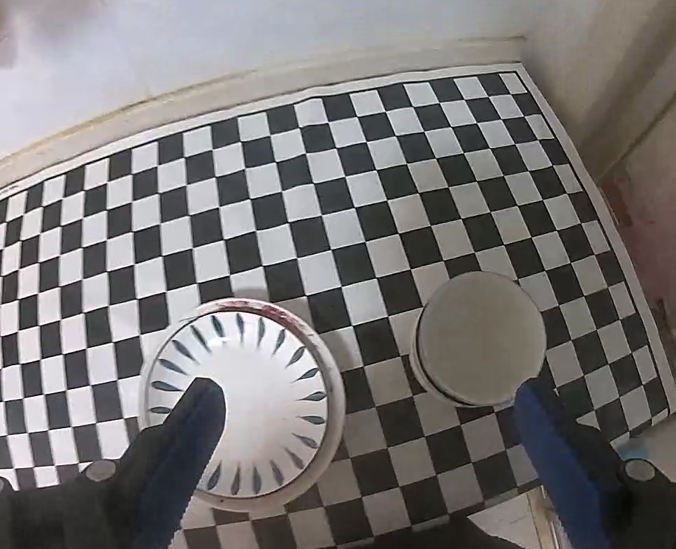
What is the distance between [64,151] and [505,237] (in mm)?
596

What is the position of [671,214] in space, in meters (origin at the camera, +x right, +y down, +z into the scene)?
(0.461, -0.082, 0.462)

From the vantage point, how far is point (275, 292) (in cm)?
44.8

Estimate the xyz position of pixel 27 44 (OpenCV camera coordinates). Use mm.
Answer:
(-356, -253, 338)

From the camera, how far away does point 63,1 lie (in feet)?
1.022

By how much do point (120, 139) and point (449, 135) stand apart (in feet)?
1.455

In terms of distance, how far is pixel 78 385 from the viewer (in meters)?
0.417

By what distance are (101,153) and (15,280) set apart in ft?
0.695

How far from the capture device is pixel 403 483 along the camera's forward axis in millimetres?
380

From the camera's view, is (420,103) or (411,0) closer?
(411,0)

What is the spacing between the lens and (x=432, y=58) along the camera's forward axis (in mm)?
532

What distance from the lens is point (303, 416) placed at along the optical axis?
0.381 m

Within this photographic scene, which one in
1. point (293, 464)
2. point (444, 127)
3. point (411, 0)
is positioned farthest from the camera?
point (444, 127)

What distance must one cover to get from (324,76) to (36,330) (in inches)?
19.51

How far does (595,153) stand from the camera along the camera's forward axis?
550 mm

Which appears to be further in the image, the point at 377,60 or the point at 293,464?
the point at 377,60

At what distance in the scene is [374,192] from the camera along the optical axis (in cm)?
48.4

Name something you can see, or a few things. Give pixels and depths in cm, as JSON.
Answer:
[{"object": "checkered mat", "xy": [295, 181], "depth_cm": 49.0}, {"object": "white bowls", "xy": [479, 337], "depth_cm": 32.7}, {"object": "patterned plates", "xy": [252, 384], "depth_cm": 39.8}]
